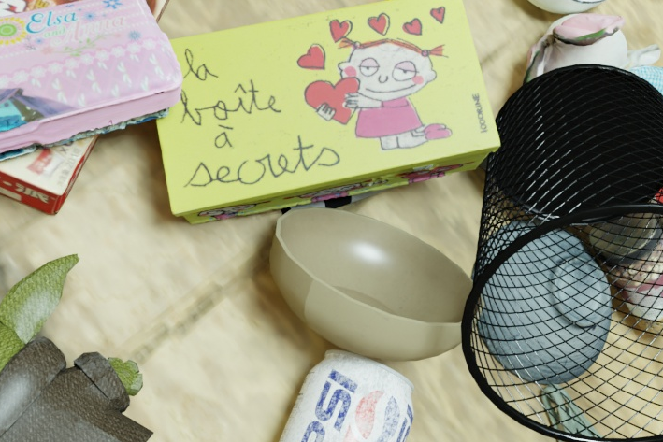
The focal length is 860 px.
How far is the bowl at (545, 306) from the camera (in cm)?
68.8
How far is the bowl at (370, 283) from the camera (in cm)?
59.0
